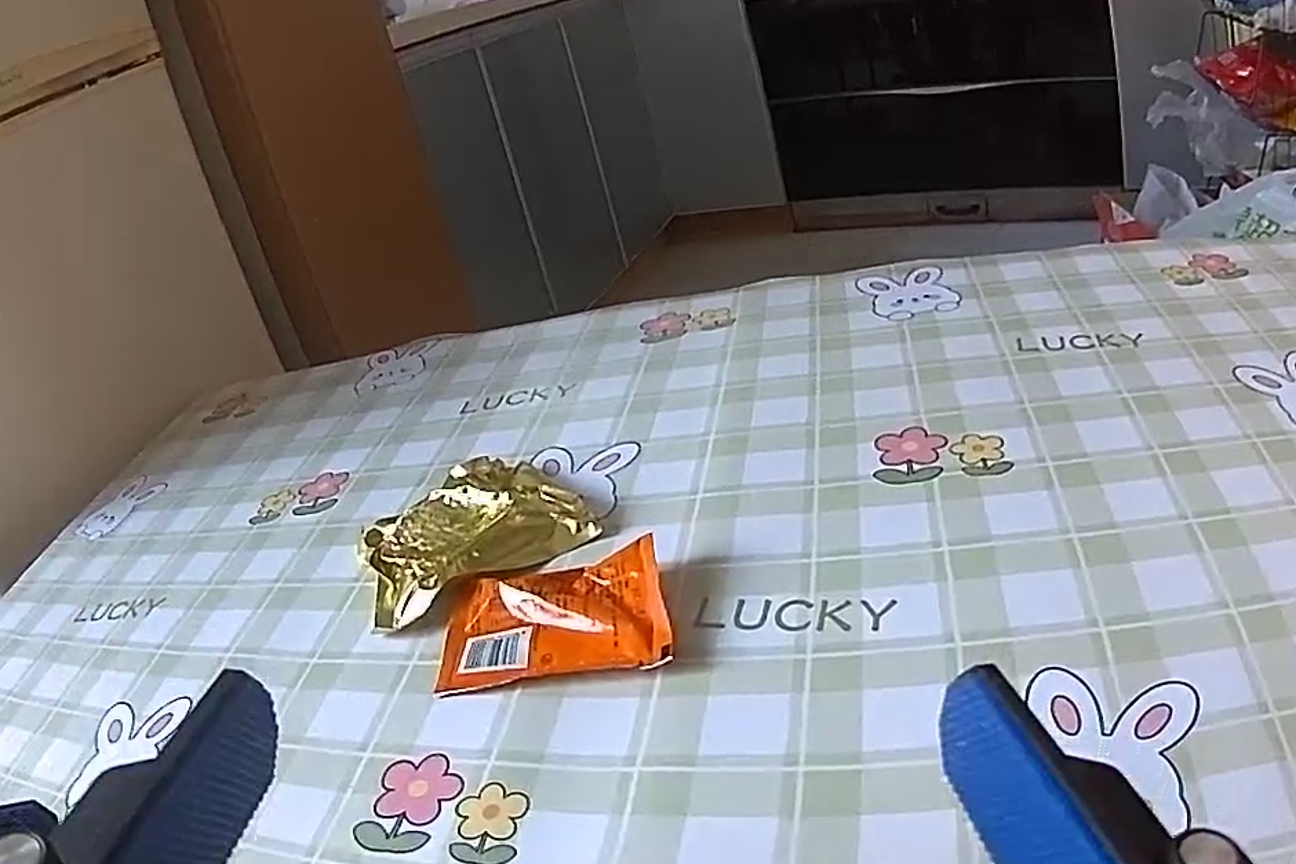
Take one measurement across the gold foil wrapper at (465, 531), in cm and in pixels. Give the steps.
True size ≈ 12.5 cm
Edges: (371, 579), (562, 484)
Apparent size = √((562 - 371)² + (579 - 484)²) = 213 px
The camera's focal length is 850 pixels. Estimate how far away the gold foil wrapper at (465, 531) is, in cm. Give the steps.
Depth = focal length × true size / apparent size = 850 × 12.5 / 213 = 49.9 cm
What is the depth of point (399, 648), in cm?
43.5
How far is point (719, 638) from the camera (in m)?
0.384
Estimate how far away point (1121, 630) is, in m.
0.314
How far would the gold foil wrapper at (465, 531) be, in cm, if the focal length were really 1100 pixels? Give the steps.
Depth = focal length × true size / apparent size = 1100 × 12.5 / 213 = 64.6 cm
